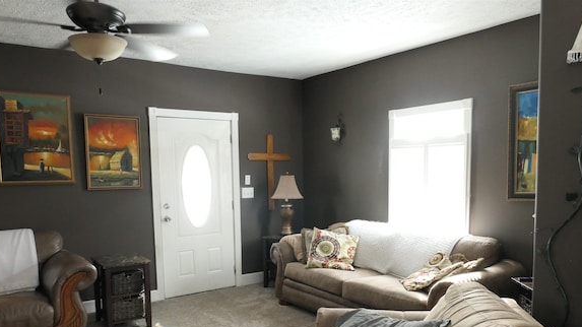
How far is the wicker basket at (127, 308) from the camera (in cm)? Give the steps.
Edges: (111, 310), (144, 305)
Physical span ≈ 30.4 cm
Span in the image = √((144 − 111)² + (310 − 305)²) = 33 px
Focal length ≈ 470 px
Distance from the camera = focal length × physical span ÷ span in the image = 470 × 30.4 ÷ 33 = 433.0 cm
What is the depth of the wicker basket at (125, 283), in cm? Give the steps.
Edges: (110, 282), (143, 282)
Physical span ≈ 29.5 cm
Span in the image = 143 − 110 = 33 px
Distance from the camera = focal length × physical span ÷ span in the image = 470 × 29.5 ÷ 33 = 420.2 cm
